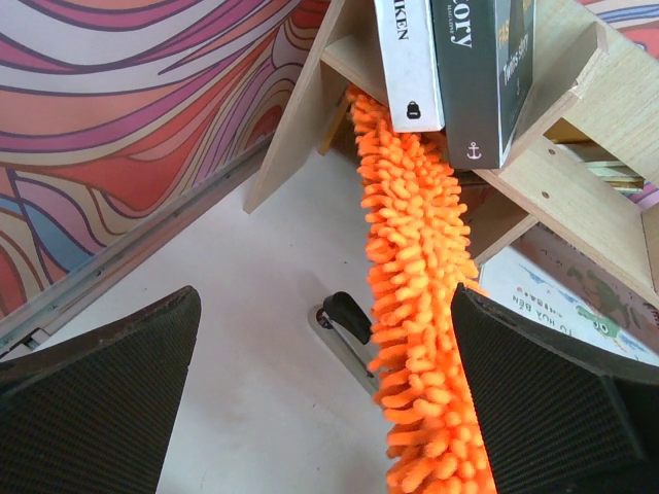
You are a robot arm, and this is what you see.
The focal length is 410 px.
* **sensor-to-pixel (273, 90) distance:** 59.1 centimeters
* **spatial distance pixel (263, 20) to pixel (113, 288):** 33.4 centimeters
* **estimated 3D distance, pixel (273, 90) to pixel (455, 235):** 40.0 centimeters
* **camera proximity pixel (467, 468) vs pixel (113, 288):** pixel (467, 468)
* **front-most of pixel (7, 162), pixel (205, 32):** pixel (7, 162)
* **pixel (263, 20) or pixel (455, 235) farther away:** pixel (263, 20)
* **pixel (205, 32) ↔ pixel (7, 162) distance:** 20.6 centimeters
